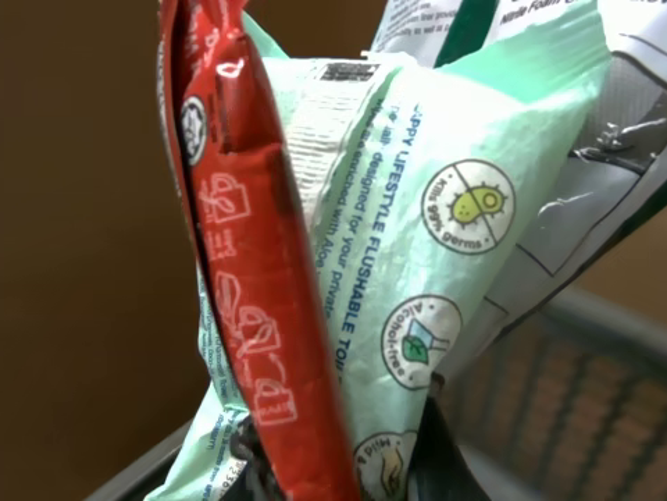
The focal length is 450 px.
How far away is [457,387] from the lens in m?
0.486

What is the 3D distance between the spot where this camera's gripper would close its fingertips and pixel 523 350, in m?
0.350

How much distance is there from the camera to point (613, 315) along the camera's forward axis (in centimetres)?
33.0

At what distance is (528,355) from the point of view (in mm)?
396

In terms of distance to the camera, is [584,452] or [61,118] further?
[584,452]

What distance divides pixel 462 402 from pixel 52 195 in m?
0.446

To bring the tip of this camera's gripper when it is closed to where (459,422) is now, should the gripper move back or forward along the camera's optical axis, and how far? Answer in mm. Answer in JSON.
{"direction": "forward", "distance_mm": 417}

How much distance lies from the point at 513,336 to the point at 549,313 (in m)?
0.047

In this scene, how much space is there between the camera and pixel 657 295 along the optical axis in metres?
0.469

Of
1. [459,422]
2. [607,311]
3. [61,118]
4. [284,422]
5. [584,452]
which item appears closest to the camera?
[284,422]

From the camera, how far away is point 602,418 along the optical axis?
0.366 meters

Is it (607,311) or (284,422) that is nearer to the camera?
(284,422)

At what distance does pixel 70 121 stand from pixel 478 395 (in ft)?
1.501

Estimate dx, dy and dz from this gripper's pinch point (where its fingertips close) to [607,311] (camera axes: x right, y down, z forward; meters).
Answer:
(0.207, 0.013, 0.238)

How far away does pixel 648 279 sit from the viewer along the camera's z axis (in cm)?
46.9

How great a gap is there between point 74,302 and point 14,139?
153 millimetres

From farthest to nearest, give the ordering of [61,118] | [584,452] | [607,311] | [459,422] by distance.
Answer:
1. [459,422]
2. [584,452]
3. [61,118]
4. [607,311]

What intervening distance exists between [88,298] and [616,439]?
49.1 cm

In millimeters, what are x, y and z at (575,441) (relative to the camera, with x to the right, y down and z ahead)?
(223, 176, 399)

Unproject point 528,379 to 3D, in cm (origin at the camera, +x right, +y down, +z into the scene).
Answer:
(18.2, 12.0, 40.8)

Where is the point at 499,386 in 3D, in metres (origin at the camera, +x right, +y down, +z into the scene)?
(0.166, 0.135, 0.439)

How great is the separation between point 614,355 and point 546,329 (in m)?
0.054

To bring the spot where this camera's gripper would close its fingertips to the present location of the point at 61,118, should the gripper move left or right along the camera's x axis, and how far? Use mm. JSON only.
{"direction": "left", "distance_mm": 222}

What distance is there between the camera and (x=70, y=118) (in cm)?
37.6

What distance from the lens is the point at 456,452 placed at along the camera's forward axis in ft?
0.223

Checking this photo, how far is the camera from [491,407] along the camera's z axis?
46.1 cm

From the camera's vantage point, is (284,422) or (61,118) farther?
(61,118)
